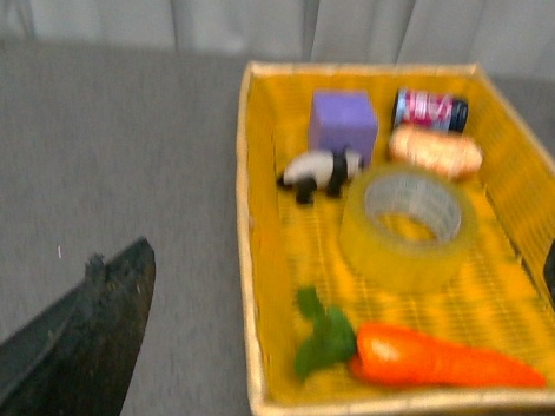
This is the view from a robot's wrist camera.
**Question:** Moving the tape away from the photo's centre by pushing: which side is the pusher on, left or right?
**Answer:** left

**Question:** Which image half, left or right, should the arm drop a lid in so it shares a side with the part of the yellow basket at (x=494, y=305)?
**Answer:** right

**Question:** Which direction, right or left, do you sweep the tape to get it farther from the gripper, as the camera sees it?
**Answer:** right

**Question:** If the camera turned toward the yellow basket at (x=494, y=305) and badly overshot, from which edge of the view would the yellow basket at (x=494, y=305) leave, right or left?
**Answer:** left

